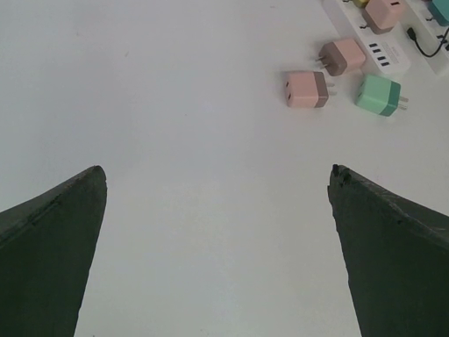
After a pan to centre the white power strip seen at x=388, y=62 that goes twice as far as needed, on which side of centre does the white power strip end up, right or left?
left

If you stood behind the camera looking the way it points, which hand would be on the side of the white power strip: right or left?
right

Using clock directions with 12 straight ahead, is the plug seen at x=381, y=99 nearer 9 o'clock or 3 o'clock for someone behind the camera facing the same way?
3 o'clock

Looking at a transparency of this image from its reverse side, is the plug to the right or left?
left

